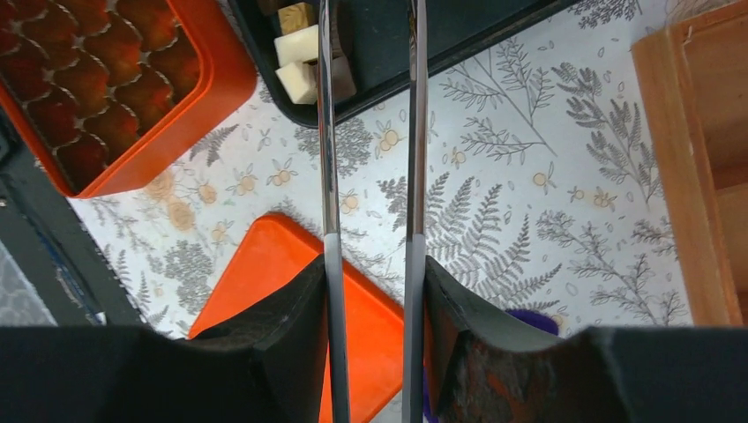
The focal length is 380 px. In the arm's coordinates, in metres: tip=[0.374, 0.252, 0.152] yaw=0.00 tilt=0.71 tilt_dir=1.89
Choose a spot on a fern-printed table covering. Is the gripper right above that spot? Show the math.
Fern-printed table covering: pixel (549, 225)
Spot straight below the gripper: (429, 201)
Error right in the picture ≈ 0.084 m
Error up in the picture ≈ -0.014 m
Picture right, in the arm's axes = (cos(yaw), sin(yaw)) = (cos(0.00), sin(0.00)) = (1.000, 0.000)
Picture up, in the arm's axes = (-sin(yaw), cos(yaw)) = (0.000, 1.000)
Move = error right × picture right + error up × picture up = 0.084 × (1.000, 0.000) + (-0.014) × (0.000, 1.000) = (0.084, -0.014) m
Goal = tip + move = (0.374, 0.252) + (0.084, -0.014) = (0.458, 0.238) m
Length of the move = √(0.084² + (-0.014)²) = 0.085 m
Lined up (within 0.02 m)? 0.085 ≥ 0.02, so no
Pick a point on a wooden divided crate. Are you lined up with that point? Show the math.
Wooden divided crate: pixel (699, 153)
Spot straight below the gripper: (429, 201)
Error right in the picture ≈ 0.145 m
Error up in the picture ≈ 0.038 m
Picture right, in the arm's axes = (cos(yaw), sin(yaw)) = (cos(0.00), sin(0.00)) = (1.000, 0.000)
Picture up, in the arm's axes = (-sin(yaw), cos(yaw)) = (0.000, 1.000)
Move = error right × picture right + error up × picture up = 0.145 × (1.000, 0.000) + 0.038 × (0.000, 1.000) = (0.145, 0.038) m
Goal = tip + move = (0.374, 0.252) + (0.145, 0.038) = (0.519, 0.290) m
Length of the move = √(0.145² + 0.038²) = 0.150 m
Lined up (within 0.02 m)? 0.150 ≥ 0.02, so no
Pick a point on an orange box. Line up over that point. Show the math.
Orange box: pixel (227, 81)
Spot straight below the gripper: (429, 201)
Error right in the picture ≈ -0.139 m
Error up in the picture ≈ 0.088 m
Picture right, in the arm's axes = (cos(yaw), sin(yaw)) = (cos(0.00), sin(0.00)) = (1.000, 0.000)
Picture up, in the arm's axes = (-sin(yaw), cos(yaw)) = (0.000, 1.000)
Move = error right × picture right + error up × picture up = -0.139 × (1.000, 0.000) + 0.088 × (0.000, 1.000) = (-0.139, 0.088) m
Goal = tip + move = (0.374, 0.252) + (-0.139, 0.088) = (0.235, 0.340) m
Length of the move = √((-0.139)² + 0.088²) = 0.165 m
Lined up to begin with (within 0.02 m)? 0.165 ≥ 0.02, so no
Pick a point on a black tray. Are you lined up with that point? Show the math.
Black tray: pixel (471, 24)
Spot straight below the gripper: (429, 201)
Error right in the picture ≈ 0.026 m
Error up in the picture ≈ 0.120 m
Picture right, in the arm's axes = (cos(yaw), sin(yaw)) = (cos(0.00), sin(0.00)) = (1.000, 0.000)
Picture up, in the arm's axes = (-sin(yaw), cos(yaw)) = (0.000, 1.000)
Move = error right × picture right + error up × picture up = 0.026 × (1.000, 0.000) + 0.120 × (0.000, 1.000) = (0.026, 0.120) m
Goal = tip + move = (0.374, 0.252) + (0.026, 0.120) = (0.400, 0.372) m
Length of the move = √(0.026² + 0.120²) = 0.123 m
Lined up (within 0.02 m)? 0.123 ≥ 0.02, so no
